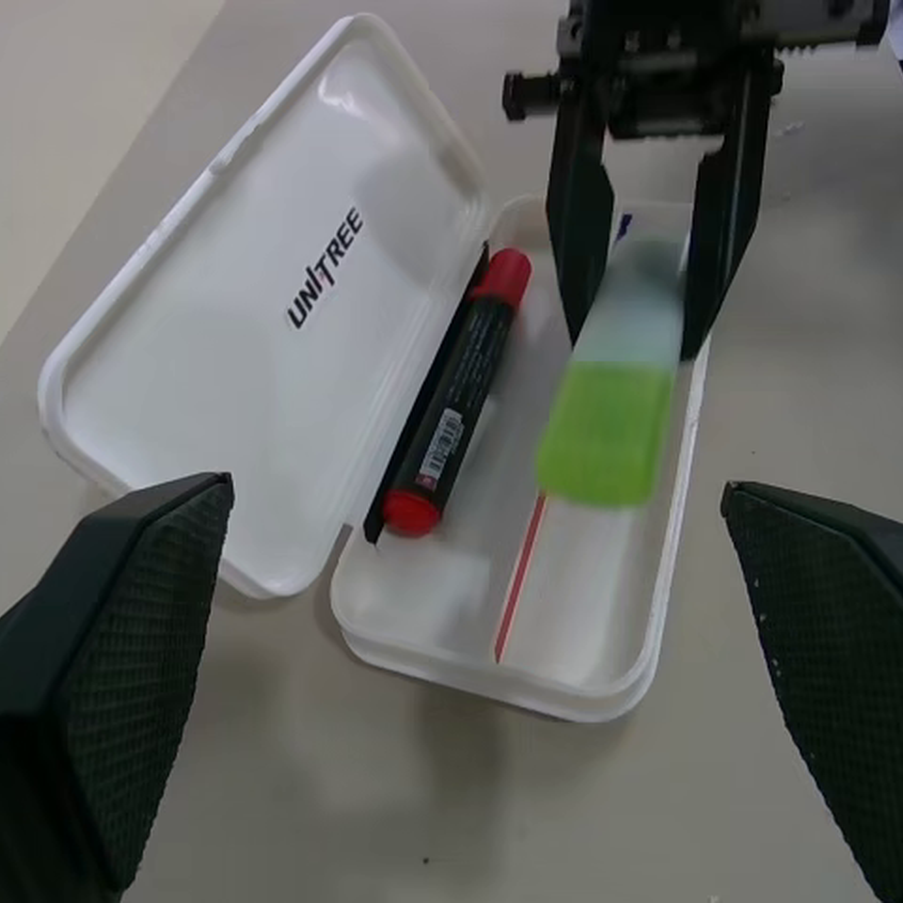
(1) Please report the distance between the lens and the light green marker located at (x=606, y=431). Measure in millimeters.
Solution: 161 mm.
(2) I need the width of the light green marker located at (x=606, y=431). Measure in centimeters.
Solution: 2.5 cm.
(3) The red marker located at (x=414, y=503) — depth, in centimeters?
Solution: 21.3 cm.
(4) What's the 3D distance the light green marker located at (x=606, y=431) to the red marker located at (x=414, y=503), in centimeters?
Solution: 6.9 cm.
